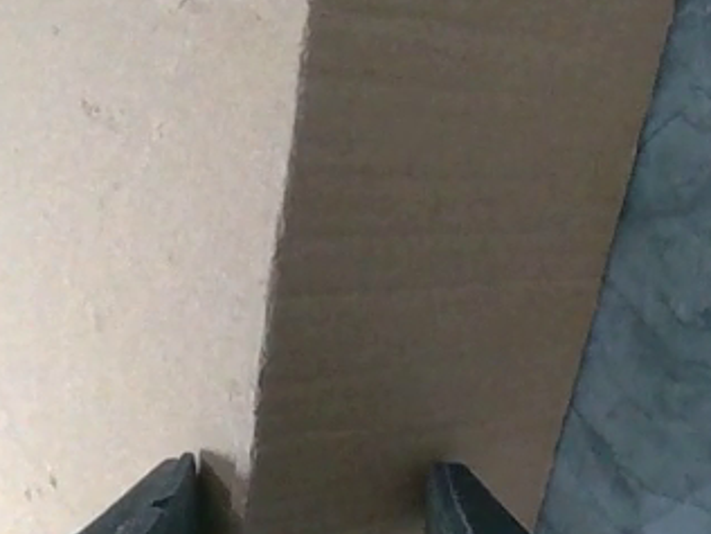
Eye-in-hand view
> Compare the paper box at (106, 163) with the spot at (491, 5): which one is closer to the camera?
the spot at (491, 5)
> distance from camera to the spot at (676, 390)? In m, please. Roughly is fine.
0.14m
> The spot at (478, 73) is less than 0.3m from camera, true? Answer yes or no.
yes
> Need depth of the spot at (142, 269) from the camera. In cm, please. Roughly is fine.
16cm
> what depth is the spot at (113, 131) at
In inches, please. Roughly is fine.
6in
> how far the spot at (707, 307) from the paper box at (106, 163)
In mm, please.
99mm
